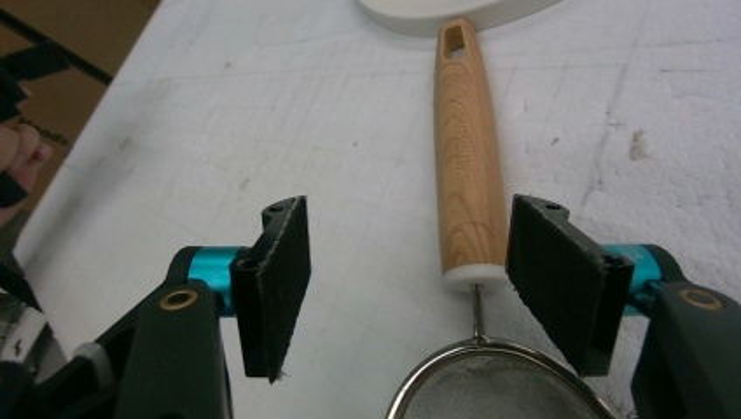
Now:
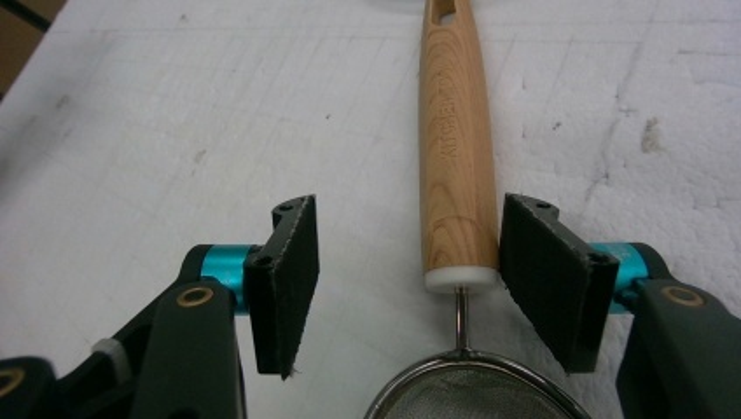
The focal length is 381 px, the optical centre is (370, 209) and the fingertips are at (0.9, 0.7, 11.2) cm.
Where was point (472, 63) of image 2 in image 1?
[479, 90]
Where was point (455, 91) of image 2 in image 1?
[466, 115]
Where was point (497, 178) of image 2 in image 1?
[504, 190]
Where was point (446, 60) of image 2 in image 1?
[458, 88]
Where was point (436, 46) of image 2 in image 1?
[448, 77]
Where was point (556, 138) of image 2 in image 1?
[555, 152]
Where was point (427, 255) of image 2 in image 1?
[446, 257]
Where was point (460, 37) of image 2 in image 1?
[469, 68]
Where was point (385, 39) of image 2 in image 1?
[403, 74]
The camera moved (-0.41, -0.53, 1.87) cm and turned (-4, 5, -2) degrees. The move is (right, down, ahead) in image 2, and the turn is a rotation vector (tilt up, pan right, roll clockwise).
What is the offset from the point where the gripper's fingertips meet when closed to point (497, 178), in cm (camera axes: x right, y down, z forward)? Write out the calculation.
Same point in image 1: (504, 190)
Lens distortion: small
Corrected for the turn = (504, 190) rotated by (4, -5, 2) degrees = (469, 168)
Shift in x = 469 − 497 = -28 px
Pixels from centre = 469 − 370 = 99 px
Depth = (focal length × move right − pixels from centre × move ahead) ÷ shift = (381 × (-0.41) − 99 × 1.87) ÷ (-28) = (-156.21 − 185.13) ÷ (-28) = -341.34 ÷ (-28) = 12.2 cm
Right of the camera = (x − centre x) × depth ÷ focal length = (497 − 370) × 12.2 ÷ 381 = 4.1 cm
Down from the camera = (y − centre y) × depth ÷ focal length = (178 − 209) × 12.2 ÷ 381 = -1.0 cm
Offset = (right, down, depth) − fingertips = (4.1, -1.0, 12.2) − (0.9, 0.7, 11.2) = (3.2, -1.7, 1.0) cm
Would closing now pinch that exact spot? maybe
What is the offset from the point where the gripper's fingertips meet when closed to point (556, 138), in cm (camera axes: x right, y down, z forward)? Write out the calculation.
Same point in image 1: (555, 152)
Lens distortion: small
Corrected for the turn = (555, 152) rotated by (4, -5, 2) degrees = (520, 133)
Shift in x = 520 − 556 = -36 px
Pixels from centre = 520 − 370 = 150 px
Depth = (focal length × move right − pixels from centre × move ahead) ÷ shift = (381 × (-0.41) − 150 × 1.87) ÷ (-36) = (-156.21 − 280.5) ÷ (-36) = -436.71 ÷ (-36) = 12.1 cm
Right of the camera = (x − centre x) × depth ÷ focal length = (556 − 370) × 12.1 ÷ 381 = 5.9 cm
Down from the camera = (y − centre y) × depth ÷ focal length = (138 − 209) × 12.1 ÷ 381 = -2.3 cm
Offset = (right, down, depth) − fingertips = (5.9, -2.3, 12.1) − (0.9, 0.7, 11.2) = (5.0, -3.0, 0.9) cm
Would closing now pinch that exact spot? no
